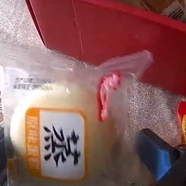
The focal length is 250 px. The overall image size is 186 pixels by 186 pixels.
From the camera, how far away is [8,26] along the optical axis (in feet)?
0.660

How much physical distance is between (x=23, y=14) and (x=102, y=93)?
12.9 cm

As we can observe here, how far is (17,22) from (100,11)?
0.106 m

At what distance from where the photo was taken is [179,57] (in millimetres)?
130

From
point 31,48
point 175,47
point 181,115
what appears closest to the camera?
point 175,47

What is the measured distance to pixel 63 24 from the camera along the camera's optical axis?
0.148 meters

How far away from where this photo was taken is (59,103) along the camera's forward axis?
107 mm

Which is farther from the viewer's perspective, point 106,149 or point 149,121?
point 149,121

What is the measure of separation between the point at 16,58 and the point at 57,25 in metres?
0.049

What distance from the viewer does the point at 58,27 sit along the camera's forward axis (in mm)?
154

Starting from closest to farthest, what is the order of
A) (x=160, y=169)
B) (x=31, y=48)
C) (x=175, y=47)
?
(x=160, y=169) → (x=175, y=47) → (x=31, y=48)

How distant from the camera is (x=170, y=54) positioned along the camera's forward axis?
133 millimetres

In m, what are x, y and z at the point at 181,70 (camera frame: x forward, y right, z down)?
(0.141, 0.052, -0.012)

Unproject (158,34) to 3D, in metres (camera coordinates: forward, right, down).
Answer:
(0.121, 0.033, -0.029)

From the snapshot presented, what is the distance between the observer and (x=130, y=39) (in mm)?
135

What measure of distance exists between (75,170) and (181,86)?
0.091m

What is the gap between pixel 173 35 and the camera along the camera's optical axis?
116 mm

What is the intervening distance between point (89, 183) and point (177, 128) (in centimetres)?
8.0

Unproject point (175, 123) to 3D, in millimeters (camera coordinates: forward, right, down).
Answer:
(164, 55, 21)

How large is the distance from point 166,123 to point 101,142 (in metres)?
0.071

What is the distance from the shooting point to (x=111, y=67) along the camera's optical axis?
150 mm

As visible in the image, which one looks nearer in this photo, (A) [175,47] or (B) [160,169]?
(B) [160,169]
